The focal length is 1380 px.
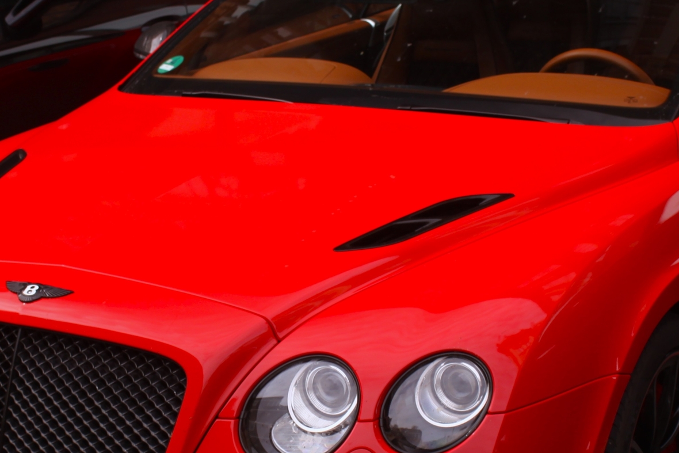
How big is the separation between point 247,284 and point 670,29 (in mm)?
1577

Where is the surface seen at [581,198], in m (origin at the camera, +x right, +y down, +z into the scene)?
(0.52, -0.06, 3.02)

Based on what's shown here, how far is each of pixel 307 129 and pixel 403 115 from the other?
0.84ft

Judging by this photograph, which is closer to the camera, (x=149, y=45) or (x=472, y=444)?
(x=472, y=444)

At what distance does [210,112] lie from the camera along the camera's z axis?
12.1 ft

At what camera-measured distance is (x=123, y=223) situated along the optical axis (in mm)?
2936

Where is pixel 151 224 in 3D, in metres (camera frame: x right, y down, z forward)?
(-0.40, 0.00, 2.92)

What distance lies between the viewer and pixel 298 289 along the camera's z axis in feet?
8.64

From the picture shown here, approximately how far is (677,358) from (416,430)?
82 cm

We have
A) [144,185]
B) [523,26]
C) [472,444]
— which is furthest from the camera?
[523,26]

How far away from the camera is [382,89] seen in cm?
374

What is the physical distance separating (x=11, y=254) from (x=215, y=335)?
22.0 inches

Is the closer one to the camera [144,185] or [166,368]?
[166,368]

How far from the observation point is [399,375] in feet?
8.14

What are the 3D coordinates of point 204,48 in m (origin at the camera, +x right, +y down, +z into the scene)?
(-0.41, -0.53, 4.18)

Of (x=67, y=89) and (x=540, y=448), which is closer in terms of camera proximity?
(x=540, y=448)

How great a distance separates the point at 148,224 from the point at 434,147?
76 centimetres

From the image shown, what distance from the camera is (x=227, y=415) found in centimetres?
248

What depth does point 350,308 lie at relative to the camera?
260cm

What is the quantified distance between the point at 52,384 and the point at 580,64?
1778 mm

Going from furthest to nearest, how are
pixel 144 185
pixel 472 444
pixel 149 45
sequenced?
pixel 149 45 > pixel 144 185 > pixel 472 444

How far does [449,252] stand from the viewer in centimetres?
277

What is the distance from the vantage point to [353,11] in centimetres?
416
